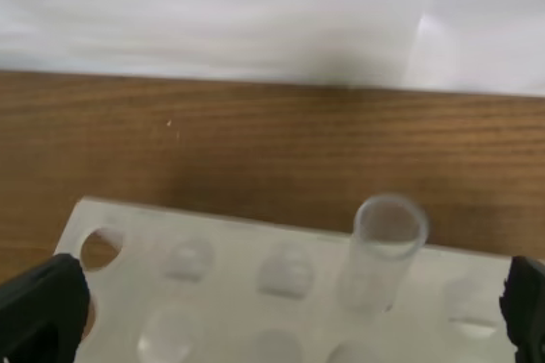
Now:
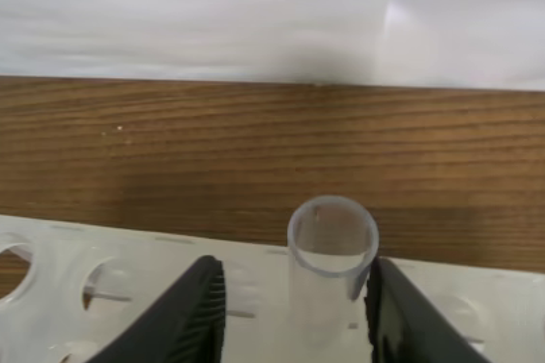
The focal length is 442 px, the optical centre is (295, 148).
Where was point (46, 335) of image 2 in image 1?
[138, 300]
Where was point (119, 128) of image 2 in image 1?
[168, 124]
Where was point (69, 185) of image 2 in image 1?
[126, 174]
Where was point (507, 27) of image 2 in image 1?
[532, 40]
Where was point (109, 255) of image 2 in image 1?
[186, 237]
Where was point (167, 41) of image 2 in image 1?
[215, 45]
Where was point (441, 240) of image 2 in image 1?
[463, 235]
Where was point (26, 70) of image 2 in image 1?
[84, 68]
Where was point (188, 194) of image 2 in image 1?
[232, 186]
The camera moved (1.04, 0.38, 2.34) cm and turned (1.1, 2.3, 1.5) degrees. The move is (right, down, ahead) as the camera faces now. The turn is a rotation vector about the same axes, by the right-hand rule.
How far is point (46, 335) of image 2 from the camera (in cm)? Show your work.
Same point in image 1: (138, 300)
Lens distortion: small
Without the rotation = (138, 300) rotated by (-1.1, -2.3, -1.5) degrees = (121, 316)
Disparity in x = 121 - 46 = 75 px
Pixels from centre = 121 - 295 = -174 px
Depth = (focal length * move right - pixels from centre * move ahead) / disparity = (442 * 1.04 - (-174) * 2.34) / 75 = (459.68 - (-407.16)) / 75 = 866.84 / 75 = 11.6 cm
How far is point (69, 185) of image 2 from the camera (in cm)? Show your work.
Same point in image 1: (126, 174)
Lens distortion: small
Without the rotation = (126, 174) rotated by (-1.1, -2.3, -1.5) degrees = (106, 188)
Disparity in x = 106 - 69 = 37 px
Pixels from centre = 106 - 295 = -189 px
Depth = (focal length * move right - pixels from centre * move ahead) / disparity = (442 * 1.04 - (-189) * 2.34) / 37 = (459.68 - (-442.26)) / 37 = 901.94 / 37 = 24.4 cm
